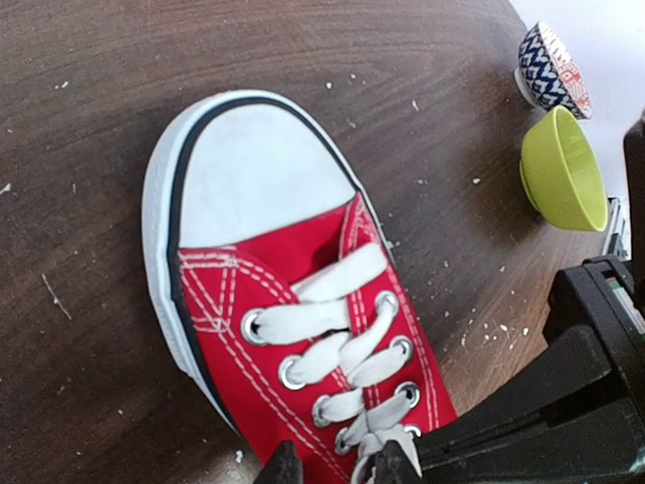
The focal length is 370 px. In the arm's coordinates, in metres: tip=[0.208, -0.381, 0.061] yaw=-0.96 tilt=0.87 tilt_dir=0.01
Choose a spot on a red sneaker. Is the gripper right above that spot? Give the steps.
Red sneaker: at (285, 312)
Spot straight below the gripper: (323, 451)
Error right in the picture ≈ -0.015 m
Error up in the picture ≈ 0.040 m
Picture right, in the arm's axes = (cos(yaw), sin(yaw)) = (cos(-0.96), sin(-0.96)) = (0.574, -0.819)
Picture up, in the arm's axes = (-sin(yaw), cos(yaw)) = (0.819, 0.574)
Move = error right · picture right + error up · picture up = -0.015 · (0.574, -0.819) + 0.040 · (0.819, 0.574) = (0.024, 0.035) m
Target = tip + move = (0.208, -0.381) + (0.024, 0.035) = (0.232, -0.346) m
Distance to move = √(0.024² + 0.035²) = 0.042 m
Lined up (within 0.02 m)? 0.042 ≥ 0.02, so no
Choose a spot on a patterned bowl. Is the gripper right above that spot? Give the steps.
Patterned bowl: at (550, 80)
Spot straight below the gripper: (323, 451)
Error right in the picture ≈ 0.236 m
Error up in the picture ≈ 0.267 m
Picture right, in the arm's axes = (cos(yaw), sin(yaw)) = (cos(-0.96), sin(-0.96)) = (0.574, -0.819)
Picture up, in the arm's axes = (-sin(yaw), cos(yaw)) = (0.819, 0.574)
Move = error right · picture right + error up · picture up = 0.236 · (0.574, -0.819) + 0.267 · (0.819, 0.574) = (0.354, -0.040) m
Target = tip + move = (0.208, -0.381) + (0.354, -0.040) = (0.562, -0.421) m
Distance to move = √(0.354² + (-0.040)²) = 0.356 m
Lined up (within 0.02 m)? 0.356 ≥ 0.02, so no
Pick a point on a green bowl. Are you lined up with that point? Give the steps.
Green bowl: at (560, 169)
Spot straight below the gripper: (323, 451)
Error right in the picture ≈ 0.196 m
Error up in the picture ≈ 0.156 m
Picture right, in the arm's axes = (cos(yaw), sin(yaw)) = (cos(-0.96), sin(-0.96)) = (0.574, -0.819)
Picture up, in the arm's axes = (-sin(yaw), cos(yaw)) = (0.819, 0.574)
Move = error right · picture right + error up · picture up = 0.196 · (0.574, -0.819) + 0.156 · (0.819, 0.574) = (0.240, -0.071) m
Target = tip + move = (0.208, -0.381) + (0.240, -0.071) = (0.448, -0.452) m
Distance to move = √(0.240² + (-0.071)²) = 0.250 m
Lined up (within 0.02 m)? 0.250 ≥ 0.02, so no
